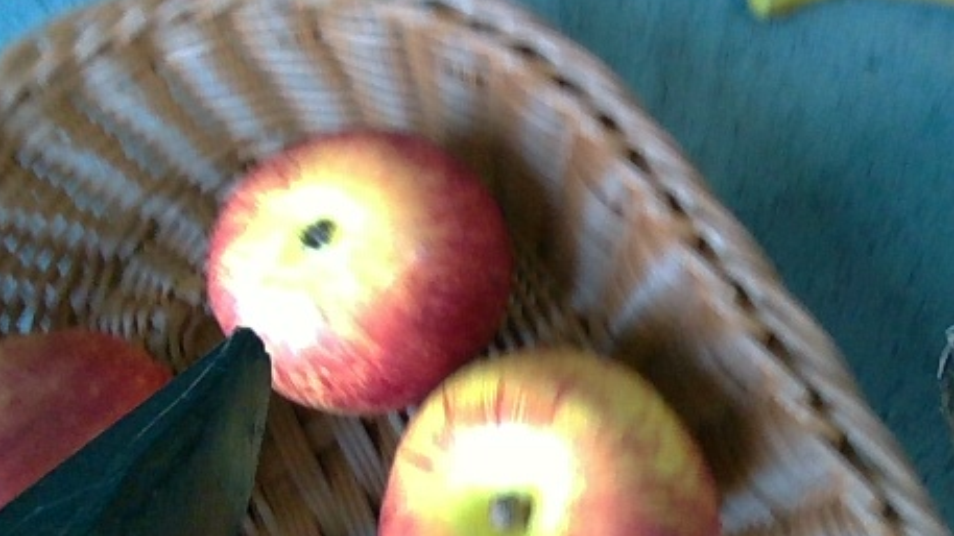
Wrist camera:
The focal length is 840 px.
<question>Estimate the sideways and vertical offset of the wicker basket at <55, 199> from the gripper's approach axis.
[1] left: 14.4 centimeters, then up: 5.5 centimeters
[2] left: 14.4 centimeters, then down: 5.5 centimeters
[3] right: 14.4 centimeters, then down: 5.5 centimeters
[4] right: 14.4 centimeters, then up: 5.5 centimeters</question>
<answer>[2]</answer>
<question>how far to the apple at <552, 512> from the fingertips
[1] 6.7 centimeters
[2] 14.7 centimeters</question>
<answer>[1]</answer>
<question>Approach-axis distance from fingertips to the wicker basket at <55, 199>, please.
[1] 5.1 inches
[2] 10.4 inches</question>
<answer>[1]</answer>
